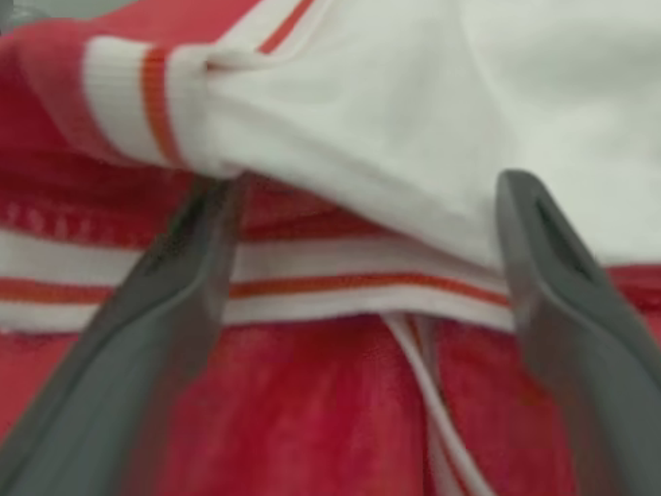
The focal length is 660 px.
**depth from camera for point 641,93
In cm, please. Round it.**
About 13 cm.

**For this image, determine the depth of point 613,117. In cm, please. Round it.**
About 13 cm.

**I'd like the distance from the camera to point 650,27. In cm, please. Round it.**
About 13 cm.

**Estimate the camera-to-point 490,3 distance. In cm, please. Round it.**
About 14 cm.

